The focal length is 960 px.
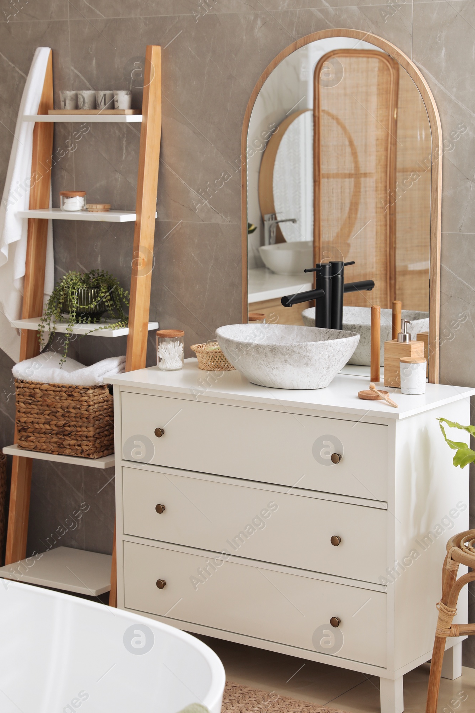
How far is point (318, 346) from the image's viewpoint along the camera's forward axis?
2.60m

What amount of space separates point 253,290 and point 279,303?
12 cm

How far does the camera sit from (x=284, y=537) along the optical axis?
2.67 m

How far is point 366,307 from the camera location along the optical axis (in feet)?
9.64

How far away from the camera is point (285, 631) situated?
2.71 m

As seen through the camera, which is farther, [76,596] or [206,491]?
[76,596]

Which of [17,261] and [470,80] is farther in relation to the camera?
[17,261]

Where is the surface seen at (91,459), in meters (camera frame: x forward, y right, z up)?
(3.24, -0.49, -0.35)

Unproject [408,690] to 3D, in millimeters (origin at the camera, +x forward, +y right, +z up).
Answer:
(2780, 493, -964)

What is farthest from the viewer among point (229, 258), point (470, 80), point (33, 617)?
point (229, 258)

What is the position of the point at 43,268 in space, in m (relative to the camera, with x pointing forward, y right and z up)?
(3.54, -0.72, 0.33)

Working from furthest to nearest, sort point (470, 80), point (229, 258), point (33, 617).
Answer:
point (229, 258), point (470, 80), point (33, 617)

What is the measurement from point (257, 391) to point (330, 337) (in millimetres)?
305

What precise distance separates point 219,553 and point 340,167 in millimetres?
1209

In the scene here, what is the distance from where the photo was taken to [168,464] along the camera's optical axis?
287 centimetres

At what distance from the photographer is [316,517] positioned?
103 inches

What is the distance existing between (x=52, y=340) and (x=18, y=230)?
456 mm

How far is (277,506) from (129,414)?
1.87 ft

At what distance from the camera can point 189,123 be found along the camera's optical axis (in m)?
3.22

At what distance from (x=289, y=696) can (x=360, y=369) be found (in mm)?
985

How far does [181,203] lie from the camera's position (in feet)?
10.8

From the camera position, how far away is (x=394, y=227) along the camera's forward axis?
112 inches

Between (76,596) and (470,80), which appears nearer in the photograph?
(470,80)
